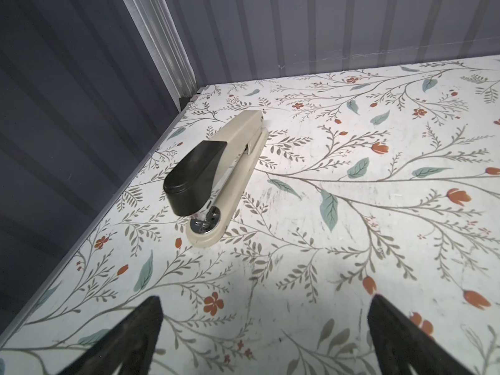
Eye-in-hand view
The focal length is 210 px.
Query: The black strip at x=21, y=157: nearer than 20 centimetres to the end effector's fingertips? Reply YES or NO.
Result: NO
